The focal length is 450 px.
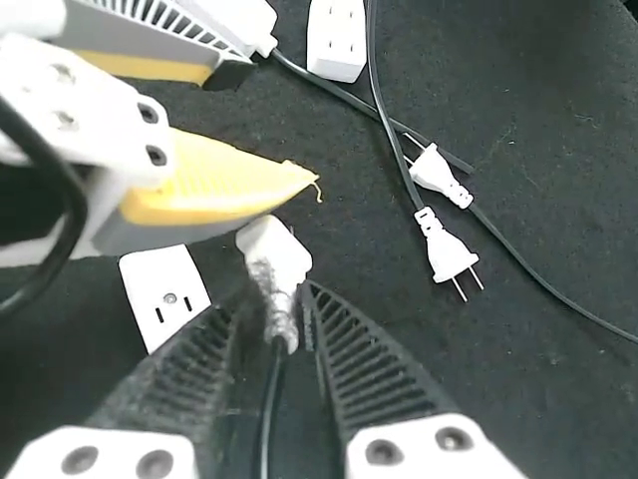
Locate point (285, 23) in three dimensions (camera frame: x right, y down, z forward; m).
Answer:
(-0.016, -0.119, 0.257)

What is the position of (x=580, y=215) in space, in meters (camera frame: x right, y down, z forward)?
(0.161, -0.011, 0.275)

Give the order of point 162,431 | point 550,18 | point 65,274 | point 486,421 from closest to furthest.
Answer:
point 162,431 < point 65,274 < point 486,421 < point 550,18

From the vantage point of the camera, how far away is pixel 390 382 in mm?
93

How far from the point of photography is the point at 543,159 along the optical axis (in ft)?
0.918

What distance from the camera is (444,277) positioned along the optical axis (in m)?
0.231

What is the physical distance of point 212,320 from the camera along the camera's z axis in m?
0.110

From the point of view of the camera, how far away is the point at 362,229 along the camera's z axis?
23.6 centimetres

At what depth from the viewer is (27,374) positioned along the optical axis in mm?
182

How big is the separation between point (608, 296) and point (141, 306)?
25.4 centimetres

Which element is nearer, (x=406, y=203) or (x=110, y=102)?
(x=110, y=102)

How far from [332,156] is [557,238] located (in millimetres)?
142

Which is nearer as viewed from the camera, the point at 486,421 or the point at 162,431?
the point at 162,431

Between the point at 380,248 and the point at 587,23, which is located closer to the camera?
the point at 380,248

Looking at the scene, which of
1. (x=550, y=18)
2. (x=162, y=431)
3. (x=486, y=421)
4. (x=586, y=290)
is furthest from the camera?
(x=550, y=18)

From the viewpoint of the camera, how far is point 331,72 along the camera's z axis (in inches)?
9.70

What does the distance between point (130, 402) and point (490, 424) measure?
7.74 inches

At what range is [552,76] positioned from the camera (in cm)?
30.1

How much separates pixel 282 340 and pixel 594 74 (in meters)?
0.309

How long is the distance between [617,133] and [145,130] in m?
0.320

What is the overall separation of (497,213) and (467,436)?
0.672 feet

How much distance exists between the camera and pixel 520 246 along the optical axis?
25.8 centimetres

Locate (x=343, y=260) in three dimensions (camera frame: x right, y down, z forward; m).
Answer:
(0.015, 0.014, 0.229)
